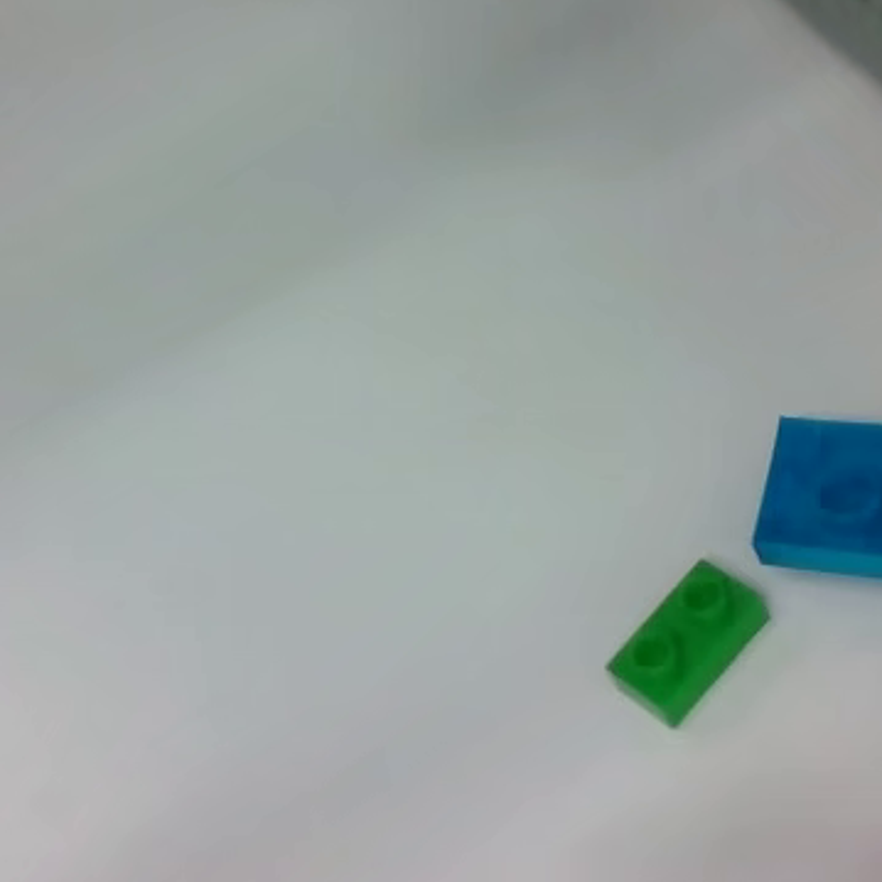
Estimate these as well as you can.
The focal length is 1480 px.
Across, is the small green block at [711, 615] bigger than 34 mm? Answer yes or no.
no
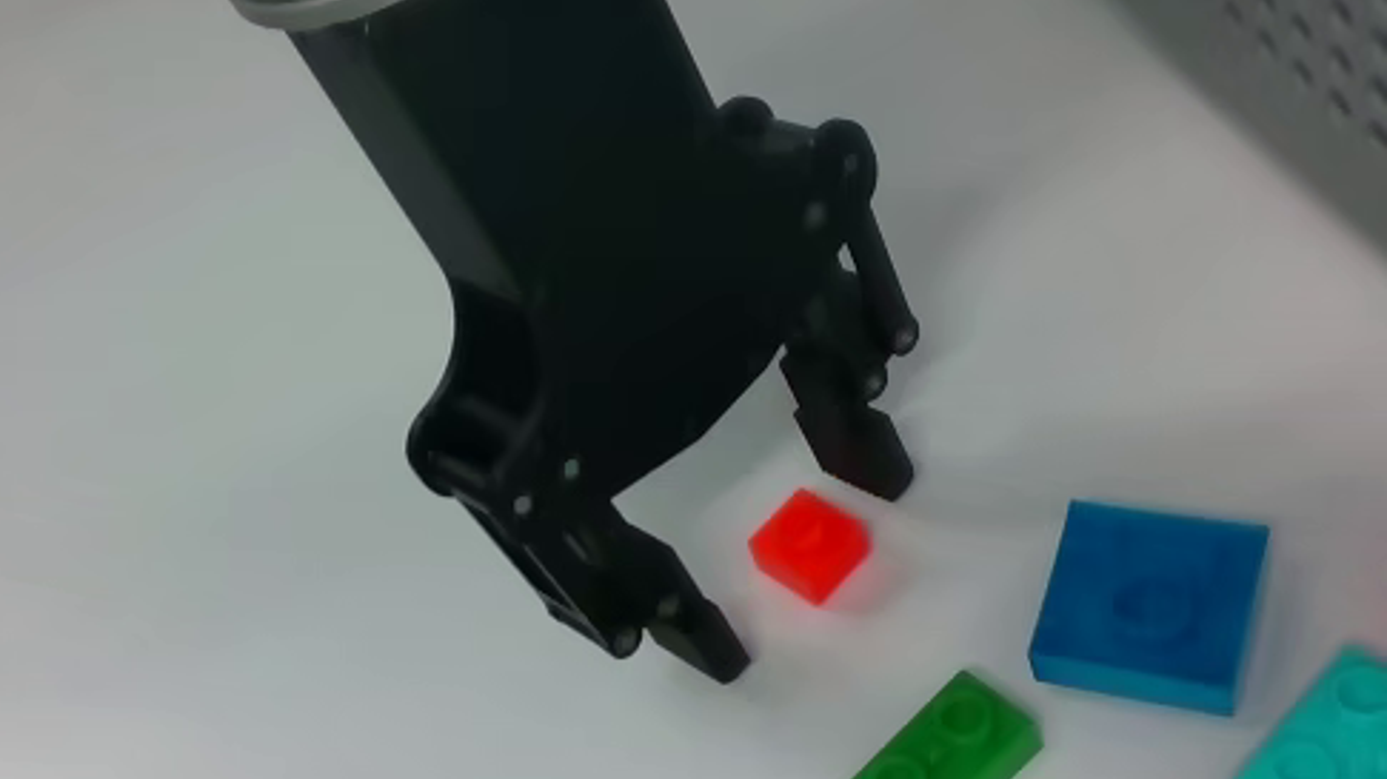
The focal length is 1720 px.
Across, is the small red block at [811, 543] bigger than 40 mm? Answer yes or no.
no
